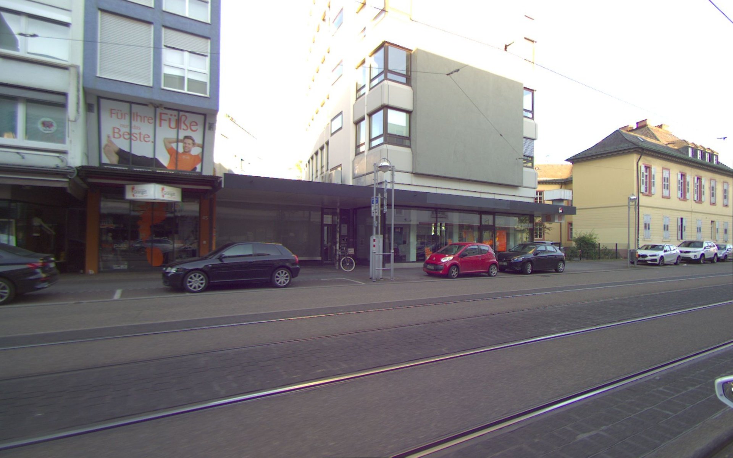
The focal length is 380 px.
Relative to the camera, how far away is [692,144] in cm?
4027

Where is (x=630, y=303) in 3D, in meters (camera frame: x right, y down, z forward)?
(5.61, 1.49, 8.07)

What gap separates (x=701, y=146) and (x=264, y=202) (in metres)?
48.3

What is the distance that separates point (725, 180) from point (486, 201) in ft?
132

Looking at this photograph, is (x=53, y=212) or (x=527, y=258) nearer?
(x=527, y=258)

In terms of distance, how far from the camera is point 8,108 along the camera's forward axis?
1219cm

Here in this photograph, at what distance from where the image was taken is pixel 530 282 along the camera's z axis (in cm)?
1318

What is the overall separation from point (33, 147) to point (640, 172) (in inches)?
1587

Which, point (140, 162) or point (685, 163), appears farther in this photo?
point (685, 163)

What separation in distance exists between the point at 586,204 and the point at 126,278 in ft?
118

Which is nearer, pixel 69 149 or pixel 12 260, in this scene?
pixel 12 260

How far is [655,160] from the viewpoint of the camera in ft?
111

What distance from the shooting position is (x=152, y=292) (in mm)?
10331

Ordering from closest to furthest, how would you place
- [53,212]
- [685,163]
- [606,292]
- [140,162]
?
[606,292] < [140,162] < [53,212] < [685,163]

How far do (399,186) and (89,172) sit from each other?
516 inches

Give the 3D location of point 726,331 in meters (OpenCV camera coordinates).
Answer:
(5.65, 1.51, 5.94)

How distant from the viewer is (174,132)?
49.8ft

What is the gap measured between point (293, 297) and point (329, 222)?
12.4m

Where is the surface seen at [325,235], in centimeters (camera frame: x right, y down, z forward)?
(-299, 24, 2556)

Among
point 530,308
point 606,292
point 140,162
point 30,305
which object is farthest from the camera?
point 140,162

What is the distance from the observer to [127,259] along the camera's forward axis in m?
15.3

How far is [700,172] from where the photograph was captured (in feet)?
128

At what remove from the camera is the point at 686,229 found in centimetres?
3715
